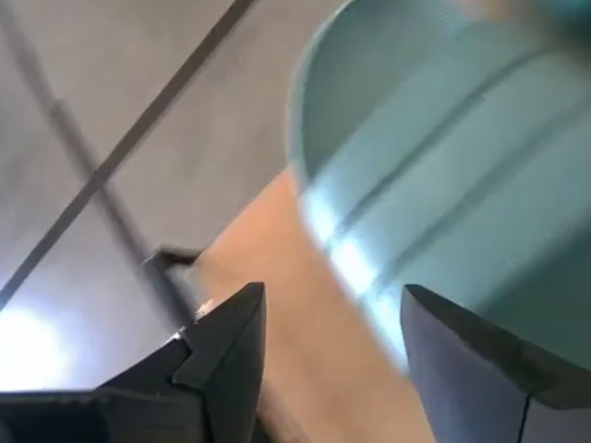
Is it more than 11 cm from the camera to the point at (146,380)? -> No
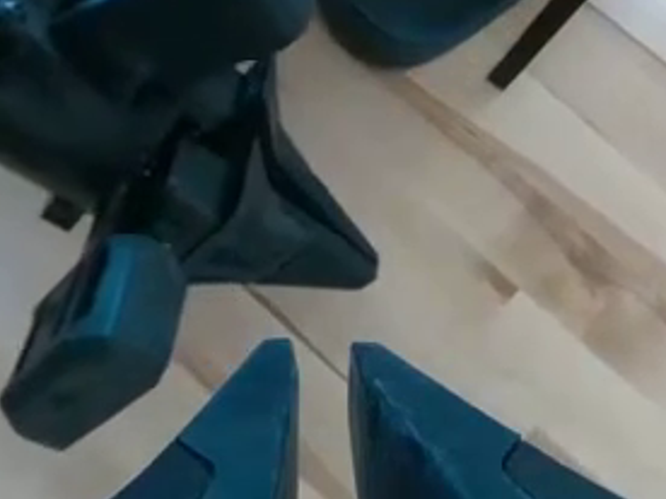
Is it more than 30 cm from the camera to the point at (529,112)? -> Yes
